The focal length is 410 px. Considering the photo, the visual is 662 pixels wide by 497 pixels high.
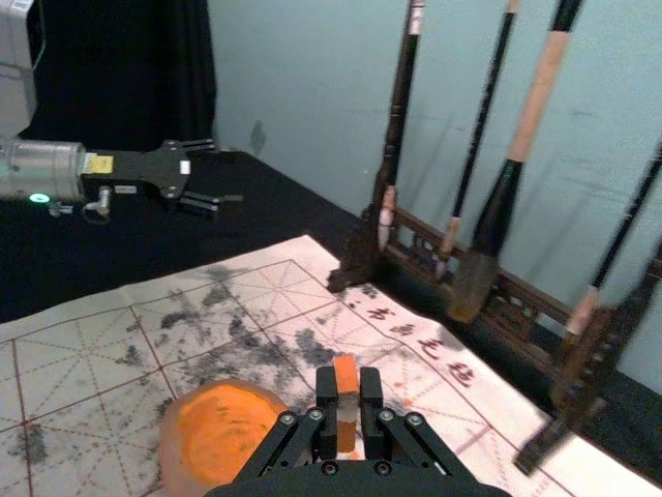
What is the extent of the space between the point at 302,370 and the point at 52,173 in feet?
0.93

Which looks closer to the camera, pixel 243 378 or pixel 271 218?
pixel 243 378

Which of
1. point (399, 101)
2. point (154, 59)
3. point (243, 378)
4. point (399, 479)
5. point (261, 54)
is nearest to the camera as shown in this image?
point (399, 479)

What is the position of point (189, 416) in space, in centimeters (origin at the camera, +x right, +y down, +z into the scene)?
(-10.1, 12.3, 29.5)

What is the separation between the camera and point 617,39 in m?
0.34

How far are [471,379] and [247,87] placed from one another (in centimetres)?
71.7

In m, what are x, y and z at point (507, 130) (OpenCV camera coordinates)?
(0.189, -0.124, 0.427)

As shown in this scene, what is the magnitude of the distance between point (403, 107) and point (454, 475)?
0.33 metres

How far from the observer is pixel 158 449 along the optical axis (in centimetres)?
28.6

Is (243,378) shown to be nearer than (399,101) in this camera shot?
Yes

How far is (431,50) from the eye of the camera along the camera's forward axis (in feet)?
1.57

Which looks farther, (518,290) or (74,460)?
(518,290)

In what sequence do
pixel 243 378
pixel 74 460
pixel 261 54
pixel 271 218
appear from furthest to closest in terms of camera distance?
pixel 261 54 > pixel 271 218 > pixel 243 378 > pixel 74 460

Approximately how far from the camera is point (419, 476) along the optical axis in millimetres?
96

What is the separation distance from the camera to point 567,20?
236 mm

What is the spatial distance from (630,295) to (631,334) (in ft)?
0.11

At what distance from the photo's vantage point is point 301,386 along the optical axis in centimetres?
34.4

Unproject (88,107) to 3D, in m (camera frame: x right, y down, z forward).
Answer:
(-0.490, -0.289, 0.825)

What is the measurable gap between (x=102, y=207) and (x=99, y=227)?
0.22 m

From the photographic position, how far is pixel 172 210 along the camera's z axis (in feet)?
1.29

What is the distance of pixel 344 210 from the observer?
66.2 cm

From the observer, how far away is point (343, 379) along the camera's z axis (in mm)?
151

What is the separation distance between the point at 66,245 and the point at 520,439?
20.98 inches
